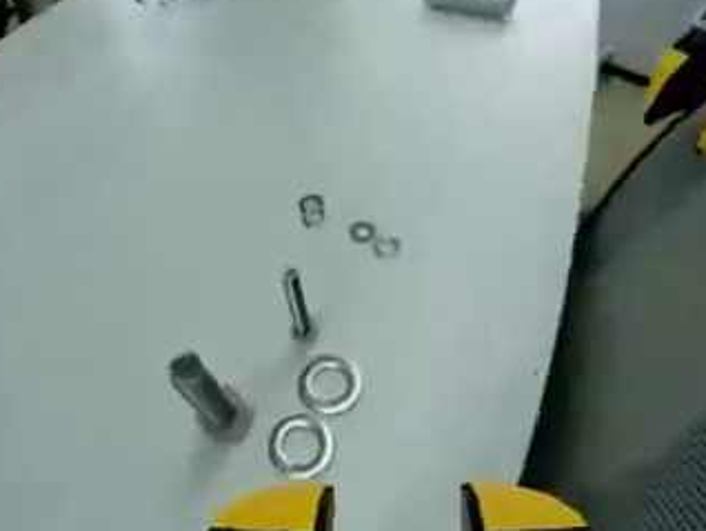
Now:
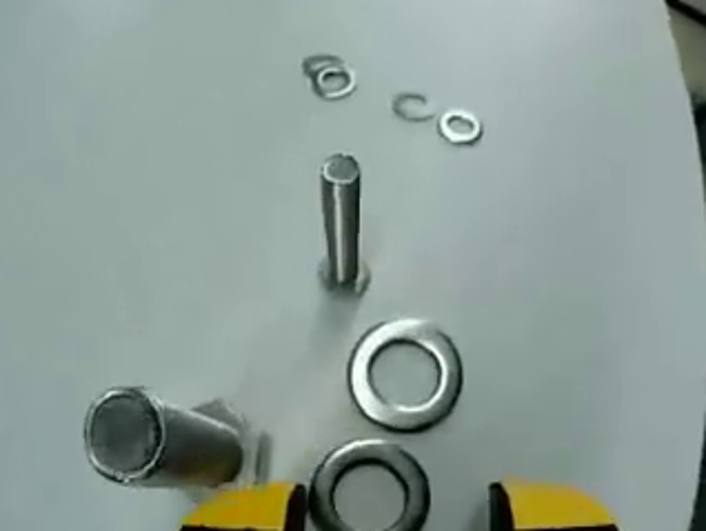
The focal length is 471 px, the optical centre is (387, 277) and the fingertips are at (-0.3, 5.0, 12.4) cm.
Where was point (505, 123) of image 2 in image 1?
[422, 242]
